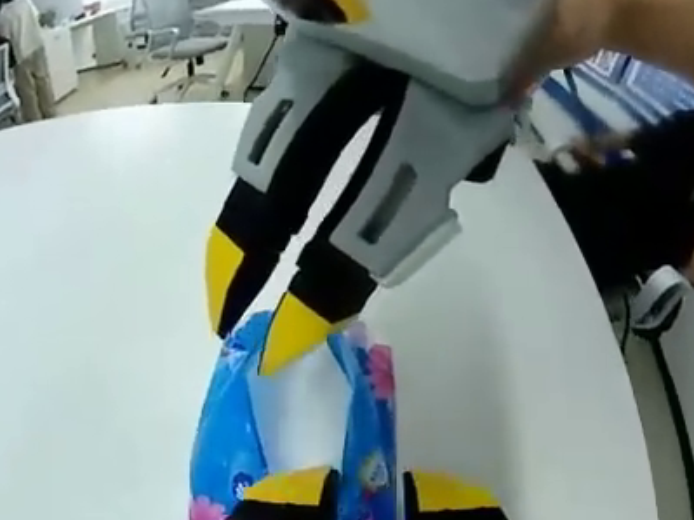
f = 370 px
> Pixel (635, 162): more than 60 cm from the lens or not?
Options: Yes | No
Yes
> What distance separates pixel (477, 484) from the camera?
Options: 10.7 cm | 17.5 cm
17.5 cm
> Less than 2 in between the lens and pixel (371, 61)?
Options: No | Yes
No
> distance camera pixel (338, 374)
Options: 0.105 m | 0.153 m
0.153 m
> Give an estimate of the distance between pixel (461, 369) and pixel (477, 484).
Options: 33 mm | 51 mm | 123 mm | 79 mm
79 mm
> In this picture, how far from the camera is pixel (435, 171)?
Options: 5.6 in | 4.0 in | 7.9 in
4.0 in
